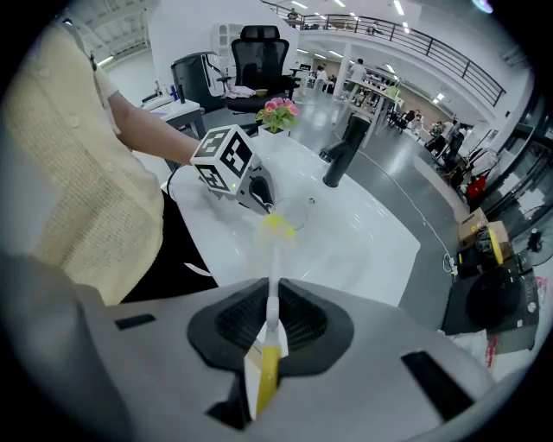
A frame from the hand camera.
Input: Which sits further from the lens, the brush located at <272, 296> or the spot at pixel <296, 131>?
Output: spot at pixel <296, 131>
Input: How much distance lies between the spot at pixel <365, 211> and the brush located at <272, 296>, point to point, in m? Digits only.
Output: 0.310
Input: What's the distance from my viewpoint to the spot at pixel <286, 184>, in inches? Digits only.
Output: 13.6
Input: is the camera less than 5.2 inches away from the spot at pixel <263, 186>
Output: nope
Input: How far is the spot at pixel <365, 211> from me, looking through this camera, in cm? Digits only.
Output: 29.1
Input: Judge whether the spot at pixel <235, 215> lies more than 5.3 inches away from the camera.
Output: yep
